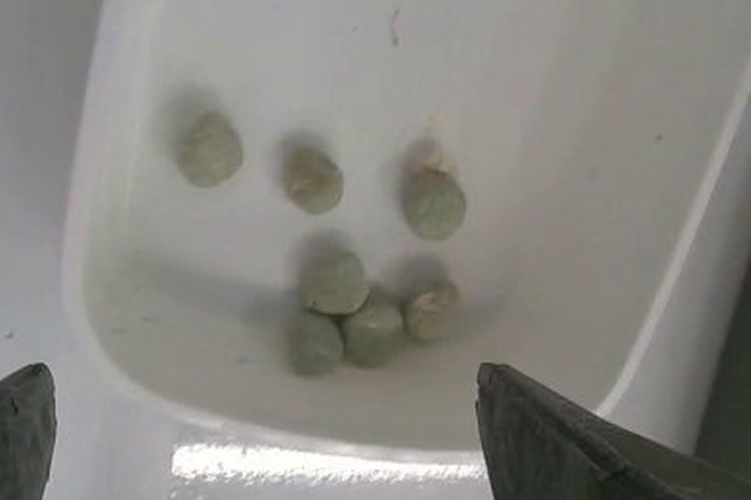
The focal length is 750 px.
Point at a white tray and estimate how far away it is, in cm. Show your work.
Location: (539, 4)
Endpoints: (97, 51), (717, 167)
Size in the image = √((717 − 97)² + (167 − 51)²) = 631 px
True size ≈ 28.5 cm
Distance = focal length × true size ÷ size in the image = 750 × 28.5 ÷ 631 = 33.9 cm
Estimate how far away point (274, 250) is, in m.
0.373
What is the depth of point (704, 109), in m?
0.343
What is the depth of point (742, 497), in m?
0.080
